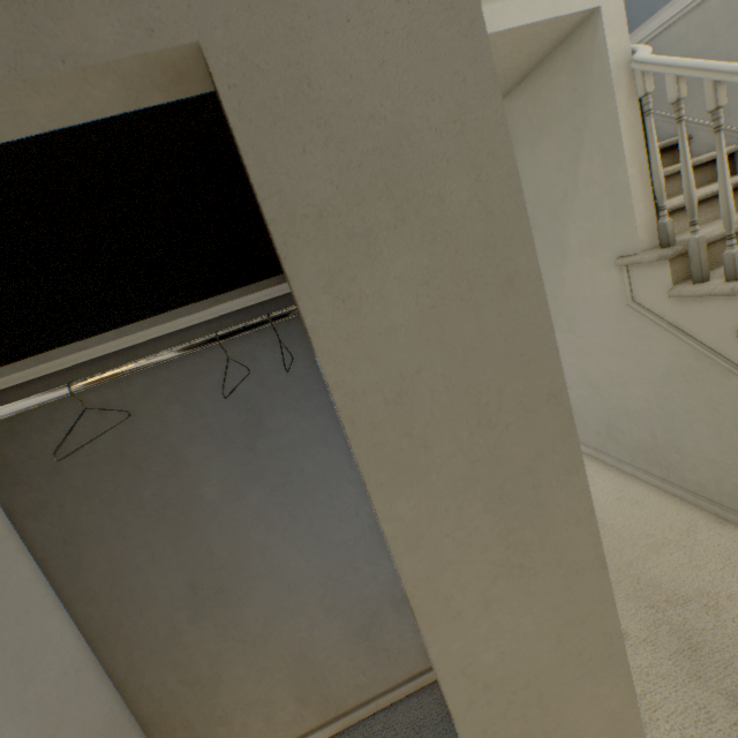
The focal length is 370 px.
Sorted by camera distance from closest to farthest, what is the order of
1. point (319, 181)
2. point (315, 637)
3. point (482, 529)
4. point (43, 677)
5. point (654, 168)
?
point (319, 181) < point (482, 529) < point (43, 677) < point (315, 637) < point (654, 168)

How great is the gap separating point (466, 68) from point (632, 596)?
2.16 metres

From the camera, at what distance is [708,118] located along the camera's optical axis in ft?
7.77

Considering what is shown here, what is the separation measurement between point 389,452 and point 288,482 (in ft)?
2.67

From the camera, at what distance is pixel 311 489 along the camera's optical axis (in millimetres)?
1383

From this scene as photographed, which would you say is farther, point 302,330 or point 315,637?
point 315,637

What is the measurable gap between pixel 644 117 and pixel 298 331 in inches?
75.9

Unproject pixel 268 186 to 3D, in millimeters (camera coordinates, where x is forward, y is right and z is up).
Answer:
(556, -152, 275)

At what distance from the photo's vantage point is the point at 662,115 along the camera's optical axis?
260cm

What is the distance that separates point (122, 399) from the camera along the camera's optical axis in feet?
3.93

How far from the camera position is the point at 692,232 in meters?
1.60

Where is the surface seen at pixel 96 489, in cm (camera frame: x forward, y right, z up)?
(122, -90, -40)

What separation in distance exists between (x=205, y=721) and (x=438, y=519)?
151 centimetres

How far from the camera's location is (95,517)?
1233 millimetres

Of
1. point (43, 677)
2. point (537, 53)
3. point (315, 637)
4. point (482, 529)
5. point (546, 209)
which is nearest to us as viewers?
point (482, 529)

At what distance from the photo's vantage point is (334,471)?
1.39 meters

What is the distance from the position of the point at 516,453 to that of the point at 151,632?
57.6 inches

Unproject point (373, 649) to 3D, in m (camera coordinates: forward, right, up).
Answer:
(1.55, 0.02, -1.18)

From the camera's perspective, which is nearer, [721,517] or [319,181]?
[319,181]

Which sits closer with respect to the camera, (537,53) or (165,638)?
(165,638)

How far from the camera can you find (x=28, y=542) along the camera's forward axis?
1201mm

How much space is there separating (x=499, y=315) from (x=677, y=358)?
1751 mm

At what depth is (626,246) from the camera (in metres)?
1.88
